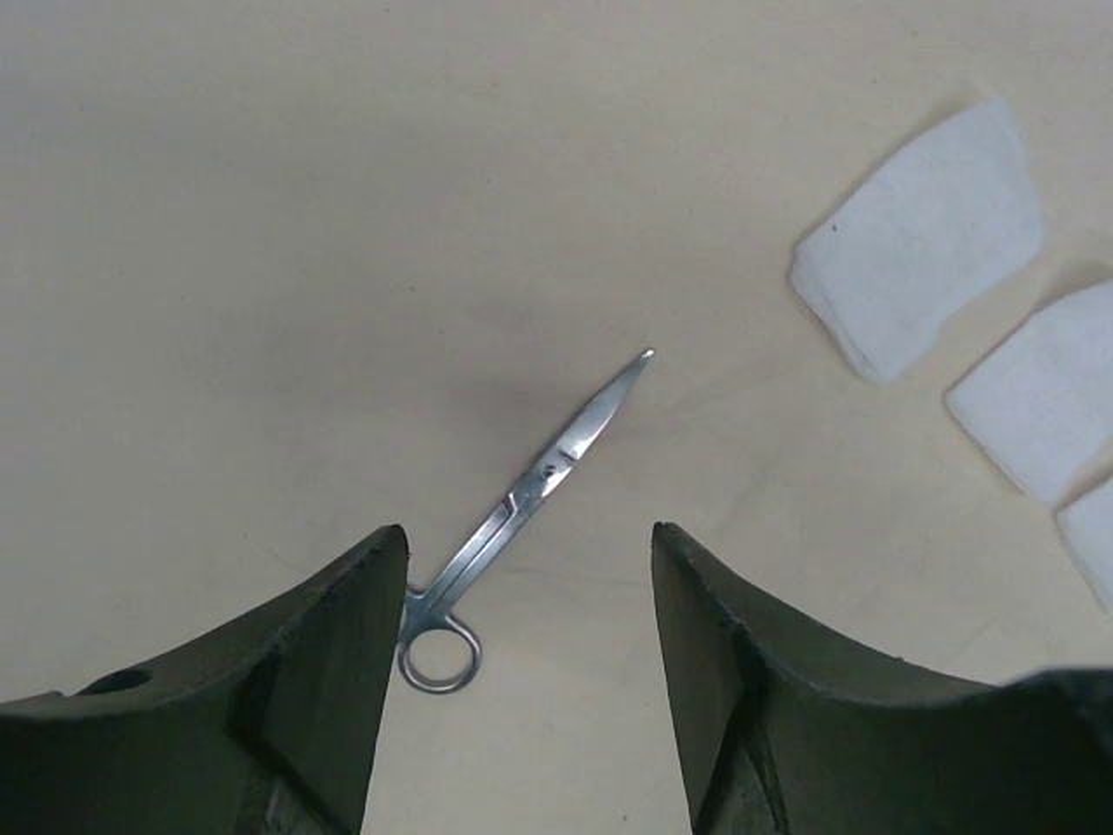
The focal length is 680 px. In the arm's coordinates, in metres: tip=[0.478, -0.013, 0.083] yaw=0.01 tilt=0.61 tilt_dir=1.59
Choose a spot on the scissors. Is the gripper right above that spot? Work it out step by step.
Scissors: pixel (426, 609)
Spot straight below the gripper: (540, 456)
Gap right in the image: about -0.038 m
Gap up in the image: about -0.053 m
Image right, in the arm's axes = (cos(yaw), sin(yaw)) = (cos(0.01), sin(0.01)) = (1.000, 0.010)
Image up, in the arm's axes = (-sin(yaw), cos(yaw)) = (-0.010, 1.000)
Move = gap right * image right + gap up * image up = -0.038 * (1.000, 0.010) + (-0.053) * (-0.010, 1.000) = (-0.037, -0.053) m
Target = tip + move = (0.478, -0.013) + (-0.037, -0.053) = (0.441, -0.066) m
Distance to move = sqrt((-0.037)^2 + (-0.053)^2) = 0.065 m
Lined up (within 0.02 m)? 0.065 >= 0.02, so no
